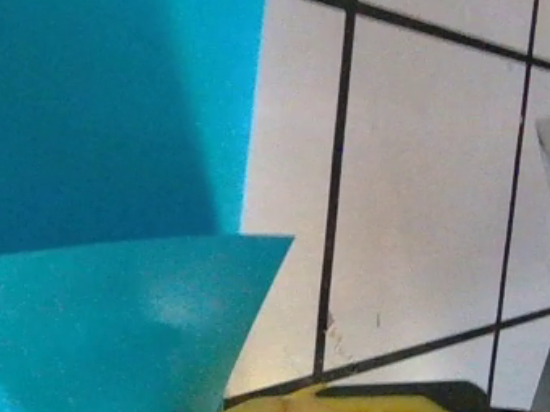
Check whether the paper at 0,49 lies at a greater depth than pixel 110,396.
no
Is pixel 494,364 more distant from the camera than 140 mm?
yes
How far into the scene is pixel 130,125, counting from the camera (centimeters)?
approximately 12.3 cm
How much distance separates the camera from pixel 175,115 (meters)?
approximately 0.130 m
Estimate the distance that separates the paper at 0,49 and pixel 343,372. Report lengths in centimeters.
approximately 12.5 cm
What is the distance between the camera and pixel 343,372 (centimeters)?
approximately 18.3 cm
